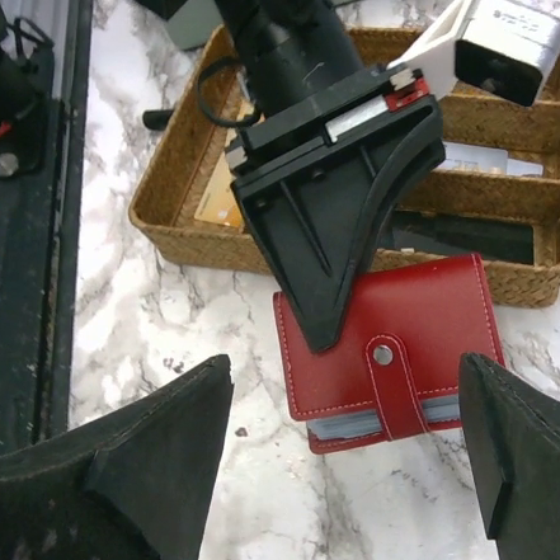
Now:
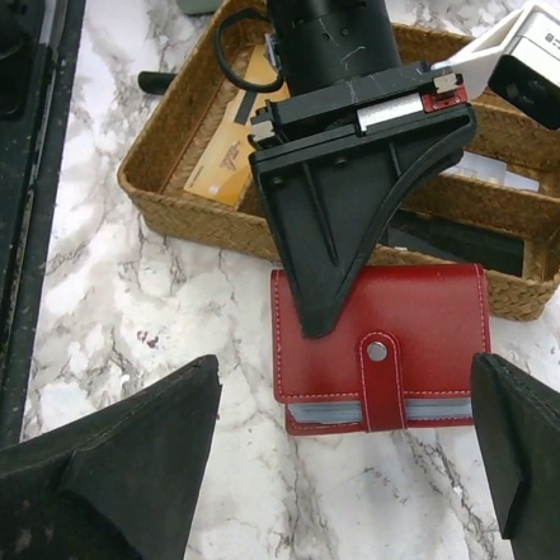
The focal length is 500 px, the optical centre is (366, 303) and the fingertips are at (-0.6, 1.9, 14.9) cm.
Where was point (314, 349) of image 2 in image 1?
[322, 361]
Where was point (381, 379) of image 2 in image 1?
[392, 382]
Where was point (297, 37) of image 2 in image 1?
[263, 69]
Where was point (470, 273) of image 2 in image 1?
[468, 266]
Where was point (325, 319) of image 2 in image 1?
[328, 330]
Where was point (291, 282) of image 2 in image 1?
[289, 299]
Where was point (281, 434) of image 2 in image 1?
[306, 445]
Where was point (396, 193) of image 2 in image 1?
[376, 196]
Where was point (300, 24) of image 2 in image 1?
[262, 57]
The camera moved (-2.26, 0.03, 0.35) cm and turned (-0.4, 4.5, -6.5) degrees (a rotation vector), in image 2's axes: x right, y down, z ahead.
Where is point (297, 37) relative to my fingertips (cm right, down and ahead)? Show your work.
Match in image 1: (263, 69)
Lens distortion: small
Corrected for the turn = (263, 69) rotated by (0.4, -4.5, 6.5) degrees = (249, 48)
Parallax in x = 249 - 297 = -48 px
Pixels from centre = 249 - 366 = -117 px
Depth = (focal length × move right - pixels from centre × move ahead) / parallax = (500 × (-2.26) - (-117) × 0.35) / (-48) = (-1130 - (-40.95)) / (-48) = -1089.05 / (-48) = 22.7 cm
Right of the camera = (x - centre x) × depth / focal length = (297 - 366) × 22.7 / 500 = -3.1 cm
Down from the camera = (y - centre y) × depth / focal length = (37 - 303) × 22.7 / 500 = -12.1 cm
From the fingertips = (right, down, depth) - fingertips = (-3.1, -12.1, 22.7) - (-0.6, 1.9, 14.9) = (-2.5, -14.0, 7.8) cm
Is that point where the fingertips would close? no
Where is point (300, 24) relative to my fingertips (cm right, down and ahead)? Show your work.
Match in image 1: (262, 57)
Lens distortion: small
Corrected for the turn = (262, 57) rotated by (0.4, -4.5, 6.5) degrees = (250, 36)
Parallax in x = 250 - 300 = -50 px
Pixels from centre = 250 - 366 = -116 px
Depth = (focal length × move right - pixels from centre × move ahead) / parallax = (500 × (-2.26) - (-116) × 0.35) / (-50) = (-1130 - (-40.6)) / (-50) = -1089.4 / (-50) = 21.8 cm
Right of the camera = (x - centre x) × depth / focal length = (300 - 366) × 21.8 / 500 = -2.9 cm
Down from the camera = (y - centre y) × depth / focal length = (24 - 303) × 21.8 / 500 = -12.2 cm
From the fingertips = (right, down, depth) - fingertips = (-2.9, -12.2, 21.8) - (-0.6, 1.9, 14.9) = (-2.3, -14.1, 6.9) cm
Is that point where the fingertips would close? no
